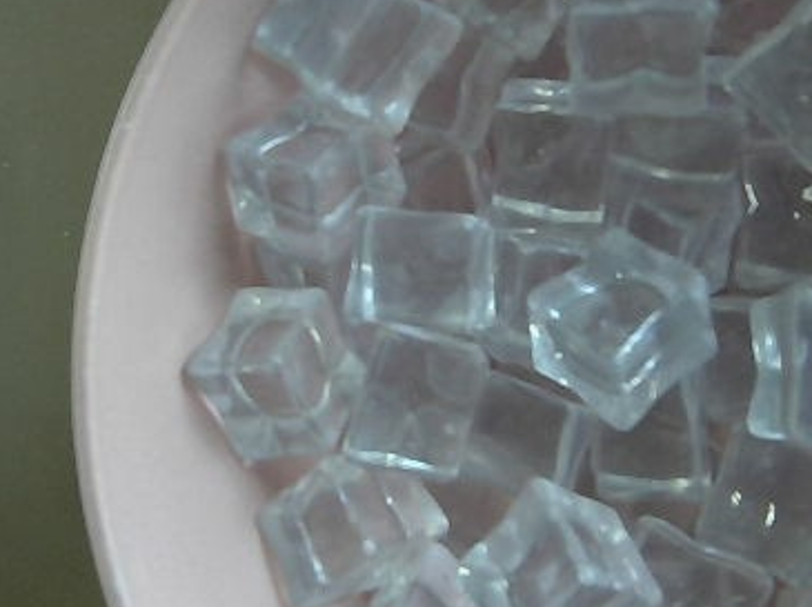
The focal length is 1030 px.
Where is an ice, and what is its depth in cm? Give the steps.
Pixel: (279, 372)
Edges: (235, 294), (315, 455)
Apparent size = √((315 − 235)² + (455 − 294)²) = 180 px
True size ≈ 3.3 cm
Depth = focal length × true size ÷ apparent size = 1030 × 3.3 ÷ 180 = 18.9 cm
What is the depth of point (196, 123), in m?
0.18
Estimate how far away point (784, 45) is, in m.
0.16
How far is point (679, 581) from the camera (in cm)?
17.9
